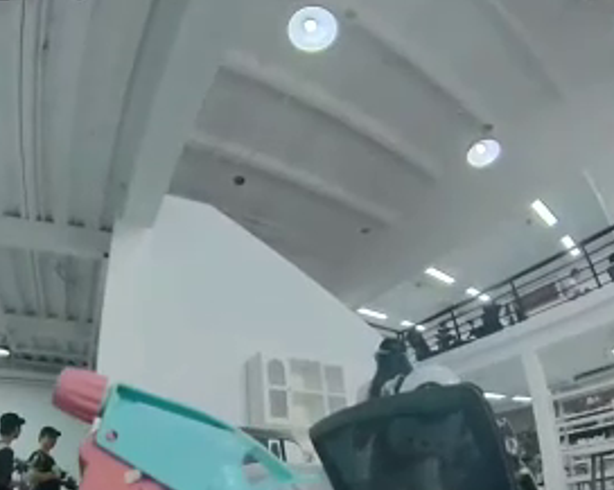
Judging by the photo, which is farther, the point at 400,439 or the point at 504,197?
the point at 504,197

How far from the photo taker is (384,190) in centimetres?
665.4

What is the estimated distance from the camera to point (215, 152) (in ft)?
17.550

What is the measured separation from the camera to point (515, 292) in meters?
5.639

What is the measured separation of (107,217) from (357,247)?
18.581 feet

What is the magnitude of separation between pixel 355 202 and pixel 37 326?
543.3 centimetres

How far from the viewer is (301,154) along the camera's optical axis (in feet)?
19.191

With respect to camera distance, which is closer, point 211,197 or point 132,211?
point 132,211

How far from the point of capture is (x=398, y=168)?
634.3 centimetres

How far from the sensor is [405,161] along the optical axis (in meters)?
6.267

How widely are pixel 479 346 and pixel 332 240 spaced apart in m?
3.303

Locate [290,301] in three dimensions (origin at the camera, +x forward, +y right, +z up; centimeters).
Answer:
(359.3, -16.6, -57.9)

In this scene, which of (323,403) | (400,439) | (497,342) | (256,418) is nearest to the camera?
(400,439)

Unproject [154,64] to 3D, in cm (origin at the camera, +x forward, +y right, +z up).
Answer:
(146.5, -62.2, 85.0)

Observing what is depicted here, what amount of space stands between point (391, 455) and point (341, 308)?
3.542 m

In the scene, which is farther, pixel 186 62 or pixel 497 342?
pixel 497 342

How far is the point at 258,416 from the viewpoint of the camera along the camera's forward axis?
251.1cm

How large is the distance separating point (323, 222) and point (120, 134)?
5148 mm

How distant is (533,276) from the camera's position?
5.646 meters

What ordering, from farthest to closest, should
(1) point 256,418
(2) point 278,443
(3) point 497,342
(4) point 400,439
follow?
(3) point 497,342 → (1) point 256,418 → (2) point 278,443 → (4) point 400,439

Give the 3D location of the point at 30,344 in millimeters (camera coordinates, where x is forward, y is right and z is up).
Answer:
(3137, -3301, -978)

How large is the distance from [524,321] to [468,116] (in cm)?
328.9

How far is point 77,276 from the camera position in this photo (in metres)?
2.671
